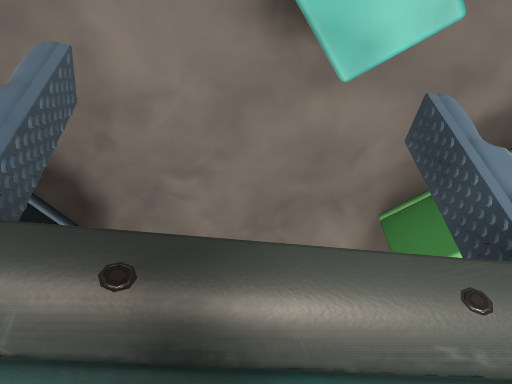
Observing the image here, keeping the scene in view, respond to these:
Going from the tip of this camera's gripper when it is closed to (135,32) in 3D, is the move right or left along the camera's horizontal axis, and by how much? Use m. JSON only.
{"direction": "left", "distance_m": 0.051}

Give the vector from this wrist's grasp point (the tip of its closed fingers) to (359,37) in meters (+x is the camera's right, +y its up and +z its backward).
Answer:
(0.038, 0.025, -0.018)

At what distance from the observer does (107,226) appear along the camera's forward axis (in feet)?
0.891

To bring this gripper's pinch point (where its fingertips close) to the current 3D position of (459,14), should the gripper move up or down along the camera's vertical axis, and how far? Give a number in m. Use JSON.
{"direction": "up", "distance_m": 0.032}

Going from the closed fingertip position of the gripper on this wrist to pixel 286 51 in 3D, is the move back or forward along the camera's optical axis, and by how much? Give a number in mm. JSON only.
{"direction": "forward", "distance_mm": 57}

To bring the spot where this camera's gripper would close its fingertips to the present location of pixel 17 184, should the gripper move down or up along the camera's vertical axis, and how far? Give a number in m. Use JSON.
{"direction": "down", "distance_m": 0.029}

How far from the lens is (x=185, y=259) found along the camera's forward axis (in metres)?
0.064

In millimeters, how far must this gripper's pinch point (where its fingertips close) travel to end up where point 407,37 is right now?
64

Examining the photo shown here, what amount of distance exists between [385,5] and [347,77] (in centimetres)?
2.9

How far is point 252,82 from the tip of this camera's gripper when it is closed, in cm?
6.9

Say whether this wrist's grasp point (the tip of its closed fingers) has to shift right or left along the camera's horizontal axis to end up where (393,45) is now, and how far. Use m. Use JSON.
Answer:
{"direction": "right", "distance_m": 0.051}

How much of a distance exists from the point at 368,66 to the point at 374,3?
0.023m

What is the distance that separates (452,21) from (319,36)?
48mm

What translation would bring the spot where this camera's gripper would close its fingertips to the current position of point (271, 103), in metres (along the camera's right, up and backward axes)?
(0.008, 0.012, -0.073)

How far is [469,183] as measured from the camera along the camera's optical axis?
0.122m

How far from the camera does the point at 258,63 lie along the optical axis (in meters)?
0.210

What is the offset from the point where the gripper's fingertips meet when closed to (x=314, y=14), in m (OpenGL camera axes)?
(0.021, 0.031, -0.012)

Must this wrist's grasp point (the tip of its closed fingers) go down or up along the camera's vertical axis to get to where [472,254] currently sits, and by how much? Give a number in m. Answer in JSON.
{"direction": "down", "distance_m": 0.047}

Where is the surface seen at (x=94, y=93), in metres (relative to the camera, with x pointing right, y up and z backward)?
(-0.075, 0.046, -0.216)

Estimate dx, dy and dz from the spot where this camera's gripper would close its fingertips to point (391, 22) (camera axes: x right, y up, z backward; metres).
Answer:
(0.049, 0.030, -0.015)
